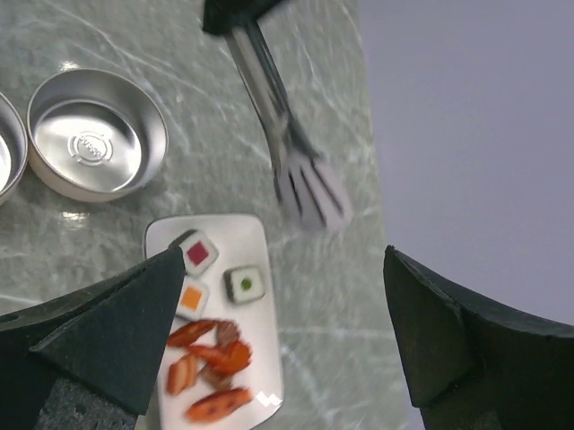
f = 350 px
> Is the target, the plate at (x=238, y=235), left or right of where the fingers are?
left
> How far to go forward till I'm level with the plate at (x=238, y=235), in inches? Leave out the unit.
7.1
